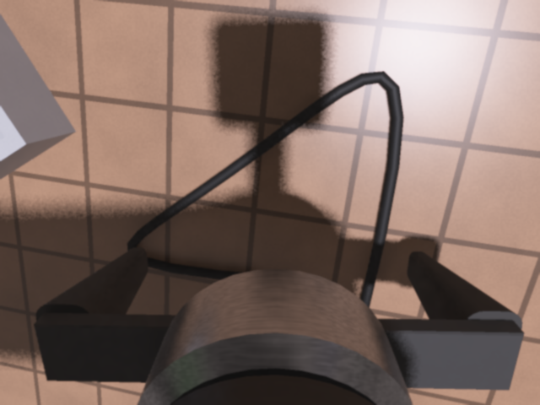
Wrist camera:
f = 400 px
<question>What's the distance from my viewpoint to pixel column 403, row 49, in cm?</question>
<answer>14.3 cm.</answer>
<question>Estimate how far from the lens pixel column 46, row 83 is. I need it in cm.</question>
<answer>17.0 cm.</answer>
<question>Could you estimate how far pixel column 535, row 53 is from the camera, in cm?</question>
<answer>13.7 cm.</answer>
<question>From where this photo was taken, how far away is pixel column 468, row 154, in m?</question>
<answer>0.151 m.</answer>
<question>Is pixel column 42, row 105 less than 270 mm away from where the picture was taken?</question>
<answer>Yes.</answer>
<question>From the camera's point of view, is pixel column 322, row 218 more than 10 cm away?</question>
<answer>Yes.</answer>
